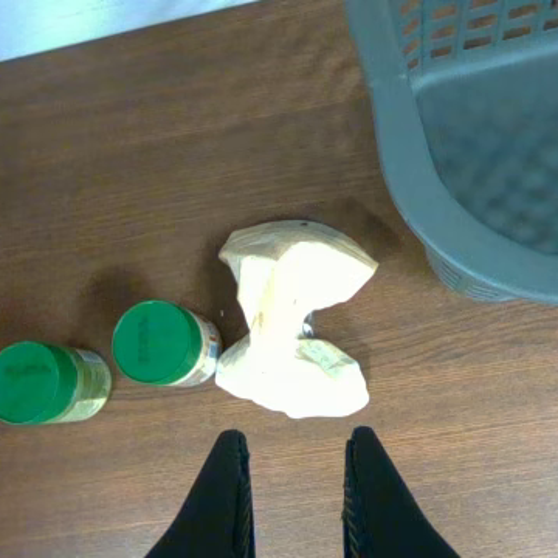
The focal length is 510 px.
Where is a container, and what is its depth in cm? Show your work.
Pixel: (47, 378)
Edges: (48, 344), (48, 422)
Size in pixels = 422 - 344 = 78 px
True size: about 6.2 cm
Distance from the camera = focal length * true size / size in pixels = 510 * 6.2 / 78 = 40.5 cm
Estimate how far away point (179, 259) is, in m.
0.498
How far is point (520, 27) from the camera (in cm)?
45.0
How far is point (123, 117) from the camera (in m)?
0.545
